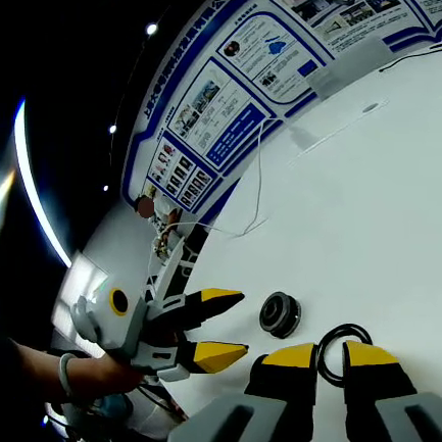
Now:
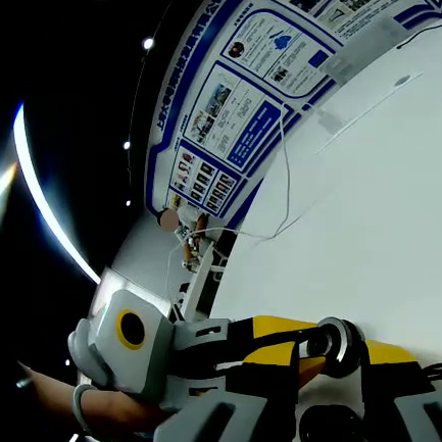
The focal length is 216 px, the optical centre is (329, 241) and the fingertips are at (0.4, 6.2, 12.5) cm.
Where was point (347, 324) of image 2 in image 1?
[289, 297]
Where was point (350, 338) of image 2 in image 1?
[289, 305]
